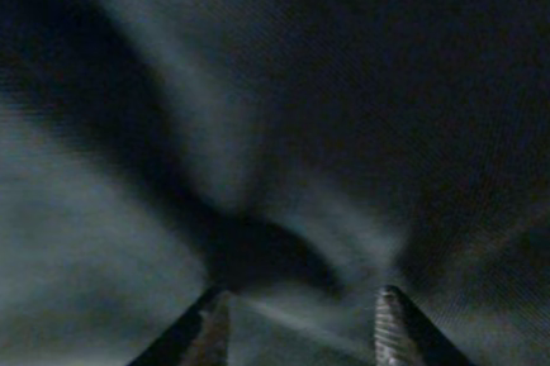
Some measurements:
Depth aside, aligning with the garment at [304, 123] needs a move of 0.000 m to the right and 0.034 m up.
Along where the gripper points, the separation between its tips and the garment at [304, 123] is 0.040 m.
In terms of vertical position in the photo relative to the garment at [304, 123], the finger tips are further down.
